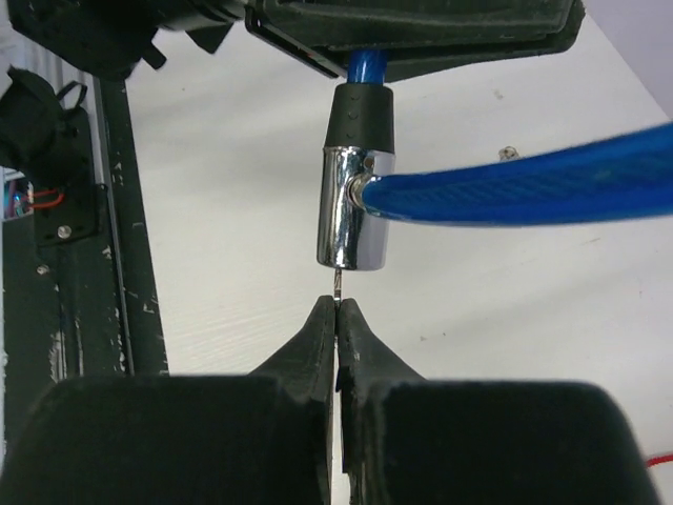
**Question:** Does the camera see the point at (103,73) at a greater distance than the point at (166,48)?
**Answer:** No.

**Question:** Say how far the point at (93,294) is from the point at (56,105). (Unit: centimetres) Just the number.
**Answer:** 20.8

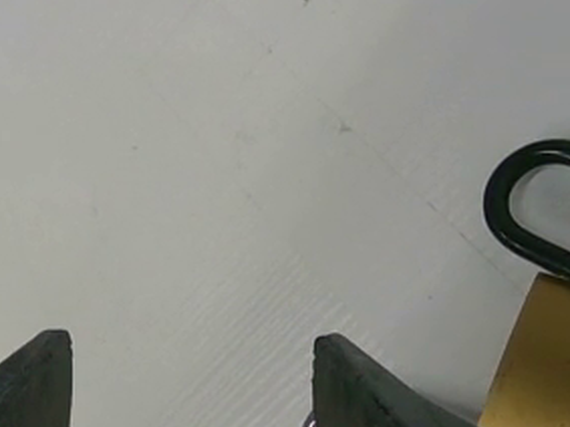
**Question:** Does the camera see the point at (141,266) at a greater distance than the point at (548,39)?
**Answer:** Yes.

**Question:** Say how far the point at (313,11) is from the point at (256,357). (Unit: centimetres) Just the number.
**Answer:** 14.2

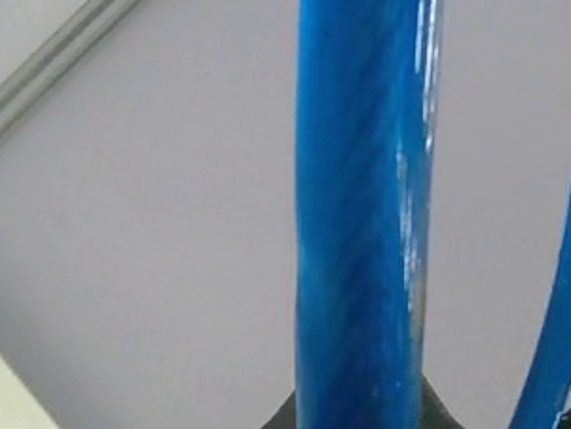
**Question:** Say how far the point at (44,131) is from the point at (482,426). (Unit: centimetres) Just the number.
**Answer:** 56.3

